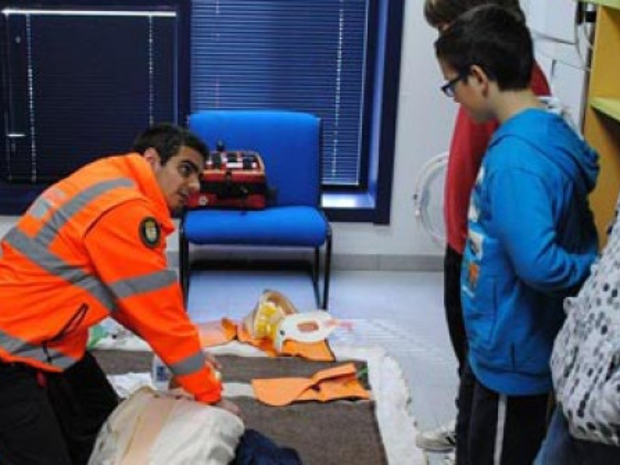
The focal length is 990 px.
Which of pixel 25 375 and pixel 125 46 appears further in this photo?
pixel 125 46

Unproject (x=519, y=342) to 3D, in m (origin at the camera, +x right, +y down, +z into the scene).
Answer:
(0.40, 0.21, 1.91)

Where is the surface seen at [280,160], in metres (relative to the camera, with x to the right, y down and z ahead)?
(-0.12, -0.30, 4.08)

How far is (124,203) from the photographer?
6.54ft

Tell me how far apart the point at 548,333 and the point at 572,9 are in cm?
201

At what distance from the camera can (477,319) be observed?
1.95 meters

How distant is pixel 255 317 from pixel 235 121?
0.89m

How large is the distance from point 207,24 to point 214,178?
0.89 metres

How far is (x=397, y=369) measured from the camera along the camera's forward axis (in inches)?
134

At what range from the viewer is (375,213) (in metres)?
4.48

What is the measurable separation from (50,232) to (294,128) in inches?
85.3

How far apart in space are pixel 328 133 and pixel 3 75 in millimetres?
1496

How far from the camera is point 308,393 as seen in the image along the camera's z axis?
10.4ft

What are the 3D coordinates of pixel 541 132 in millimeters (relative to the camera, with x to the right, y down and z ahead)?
(419, -181, 1826)

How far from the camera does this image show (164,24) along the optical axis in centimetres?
429

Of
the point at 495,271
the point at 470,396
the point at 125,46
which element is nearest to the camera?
the point at 495,271

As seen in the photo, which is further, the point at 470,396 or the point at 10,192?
the point at 10,192

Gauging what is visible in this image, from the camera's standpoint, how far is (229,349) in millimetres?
3522

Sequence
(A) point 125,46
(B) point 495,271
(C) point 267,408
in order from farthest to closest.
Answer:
(A) point 125,46 → (C) point 267,408 → (B) point 495,271

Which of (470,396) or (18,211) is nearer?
(470,396)

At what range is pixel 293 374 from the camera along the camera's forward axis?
11.0 ft

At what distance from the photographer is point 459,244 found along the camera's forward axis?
8.13ft

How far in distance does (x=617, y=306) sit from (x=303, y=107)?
3.24 m
